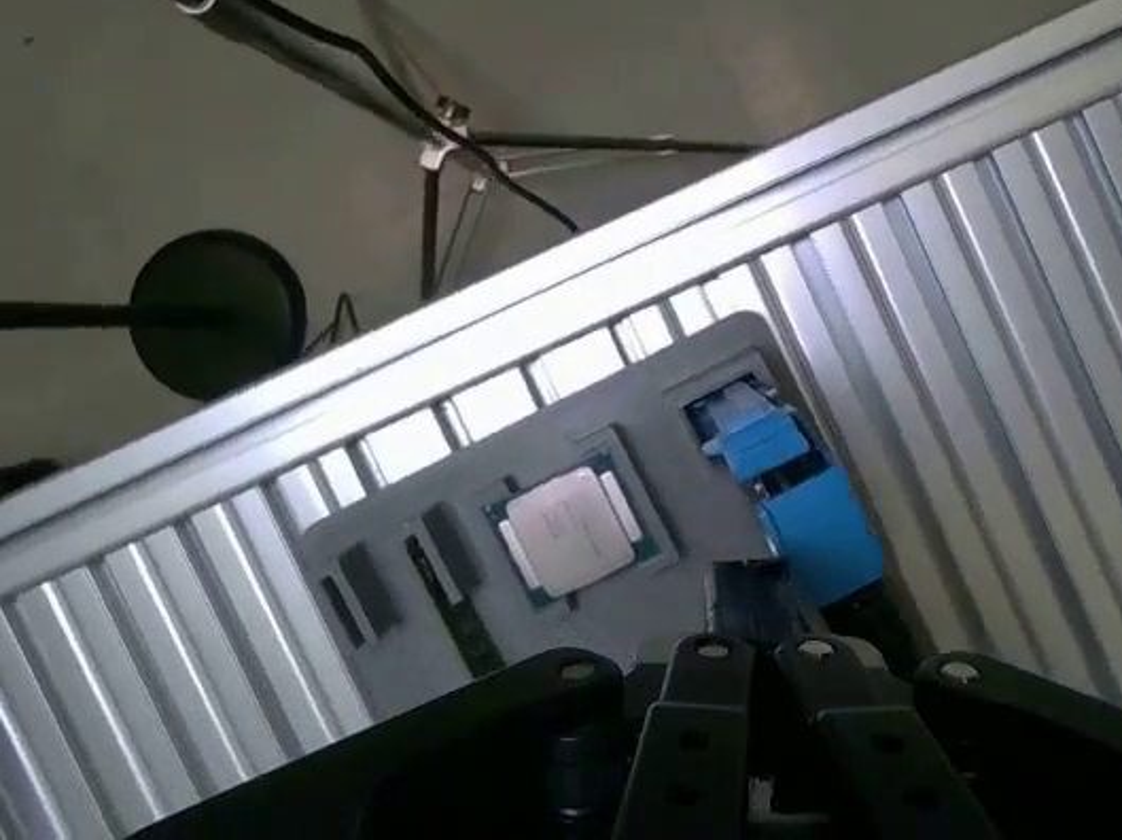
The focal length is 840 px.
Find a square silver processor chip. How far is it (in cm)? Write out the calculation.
Location: (563, 531)
Edges: (513, 560), (623, 505)
Size in pixels = √((623 - 513)² + (560 - 505)²) = 123 px
Actual size ≈ 4.7 cm
Distance = focal length × actual size / size in pixels = 840 × 4.7 / 123 = 32.1 cm
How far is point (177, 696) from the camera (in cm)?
34.4
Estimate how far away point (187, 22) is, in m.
1.18
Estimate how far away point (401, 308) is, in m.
1.17
